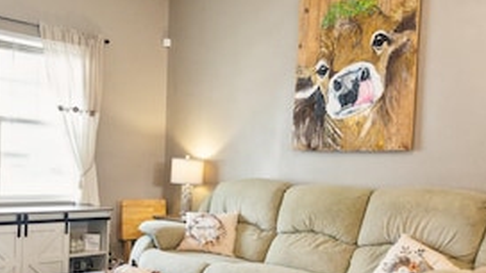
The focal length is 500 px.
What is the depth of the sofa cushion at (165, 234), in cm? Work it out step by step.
Edges: (139, 229), (185, 229)
Real size ≈ 36.0 cm
Apparent size = 185 - 139 = 46 px
Distance from the camera = focal length · real size / apparent size = 500 · 36.0 / 46 = 391.3 cm
